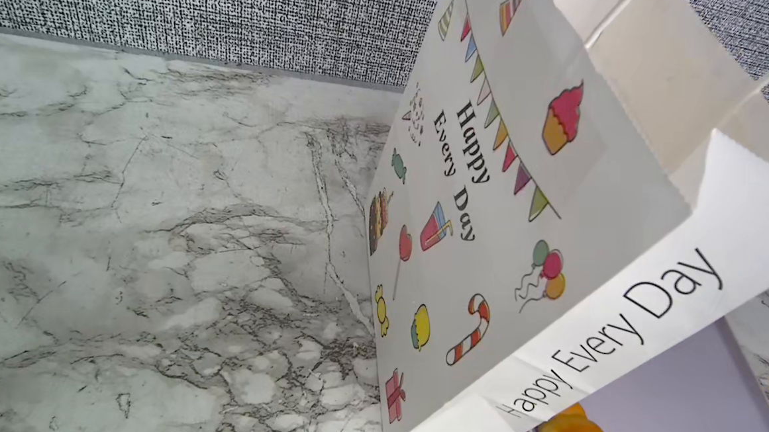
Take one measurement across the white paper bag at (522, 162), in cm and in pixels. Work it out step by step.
True size ~ 22.2 cm
Edges: (432, 14), (643, 363)
Size in the image = sqrt((643 - 432)**2 + (363 - 14)**2) = 408 px
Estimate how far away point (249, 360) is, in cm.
33.0
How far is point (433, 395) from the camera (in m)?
0.251
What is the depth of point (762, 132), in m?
0.170
